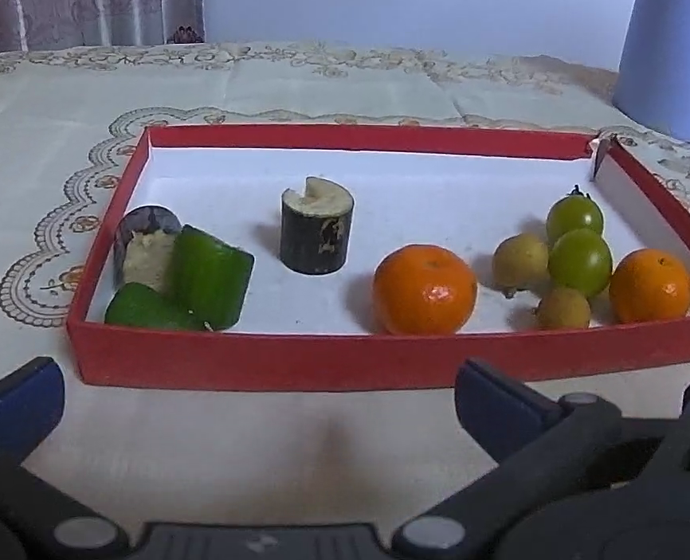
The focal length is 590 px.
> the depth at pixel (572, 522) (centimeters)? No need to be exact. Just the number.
6
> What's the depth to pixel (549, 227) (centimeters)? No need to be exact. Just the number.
32
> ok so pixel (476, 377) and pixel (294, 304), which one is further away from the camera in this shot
pixel (294, 304)
